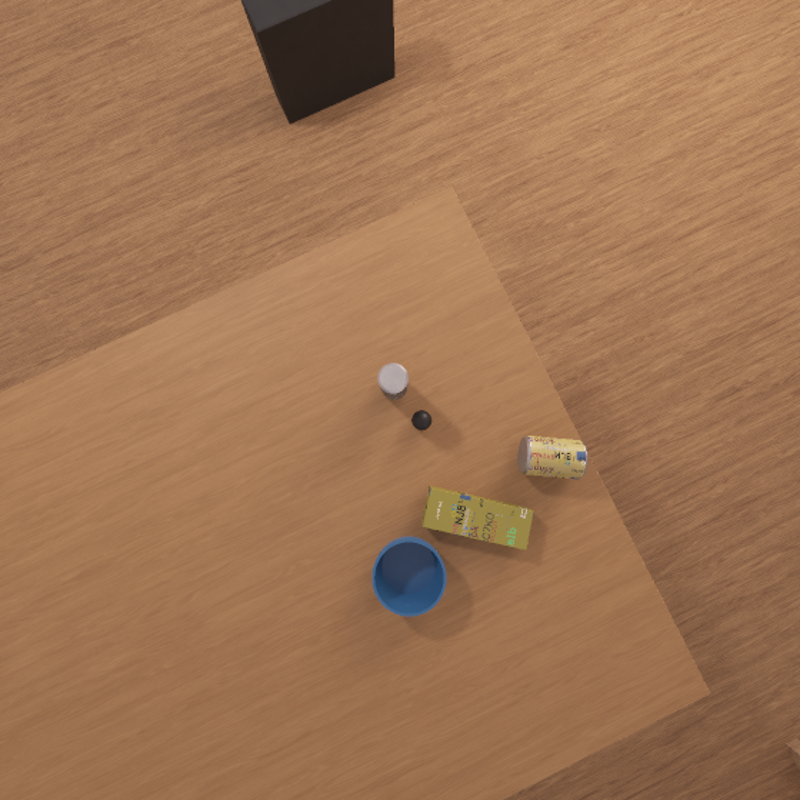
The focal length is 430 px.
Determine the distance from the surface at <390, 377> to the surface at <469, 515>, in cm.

Around 30.1 centimetres.

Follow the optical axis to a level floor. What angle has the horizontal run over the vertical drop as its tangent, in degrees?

Around 5°.

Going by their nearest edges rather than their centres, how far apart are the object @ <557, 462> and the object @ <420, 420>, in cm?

Around 17.8 centimetres.

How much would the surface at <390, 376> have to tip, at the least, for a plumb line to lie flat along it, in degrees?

Around 89°.

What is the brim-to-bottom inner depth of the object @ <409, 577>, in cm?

Around 6.6 centimetres.

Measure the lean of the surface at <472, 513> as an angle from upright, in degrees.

Around 90°.

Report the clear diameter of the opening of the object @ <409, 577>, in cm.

Around 12.4 centimetres.

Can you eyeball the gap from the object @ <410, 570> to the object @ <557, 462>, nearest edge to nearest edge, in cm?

Around 21.7 centimetres.

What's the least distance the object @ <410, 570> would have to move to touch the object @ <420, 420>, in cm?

Around 20.1 centimetres.

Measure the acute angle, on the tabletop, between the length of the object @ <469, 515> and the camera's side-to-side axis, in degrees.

Around 12°.

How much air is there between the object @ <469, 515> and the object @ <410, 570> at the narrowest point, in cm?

Around 2.2 centimetres.

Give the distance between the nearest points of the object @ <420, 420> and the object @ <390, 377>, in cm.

Around 4.1 centimetres.

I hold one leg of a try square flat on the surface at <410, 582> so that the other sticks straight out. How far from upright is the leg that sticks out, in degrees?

Around 0°.

